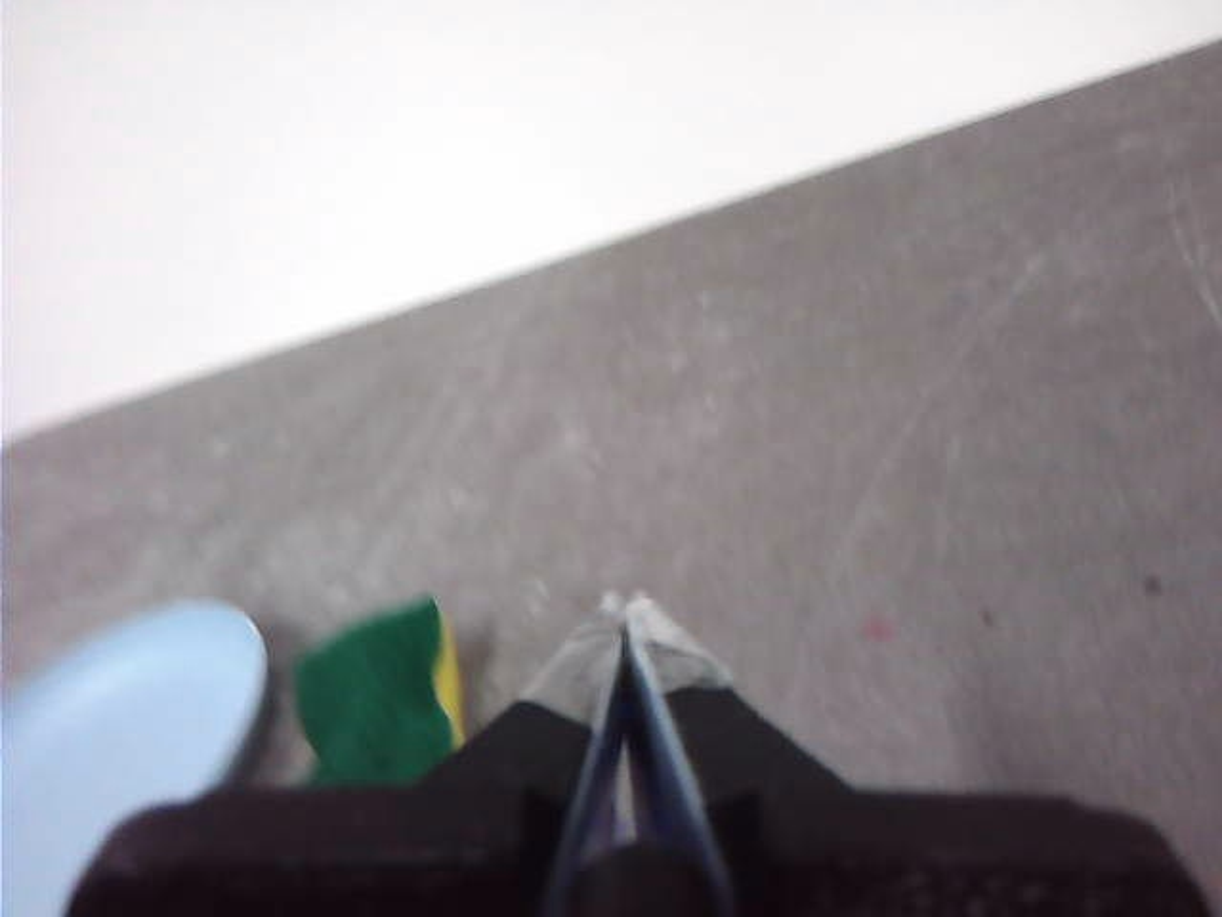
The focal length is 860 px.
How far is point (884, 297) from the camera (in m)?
0.512
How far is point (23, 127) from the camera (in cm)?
76.7
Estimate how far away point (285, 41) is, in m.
0.713
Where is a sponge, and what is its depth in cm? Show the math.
Pixel: (380, 690)
Edge pixels: (299, 715), (459, 680)
Size in the image = sqrt((459 - 299)**2 + (715 - 680)**2) = 164 px
Actual size ~ 6.7 cm
Depth = focal length * actual size / size in the image = 860 * 6.7 / 164 = 35.1 cm
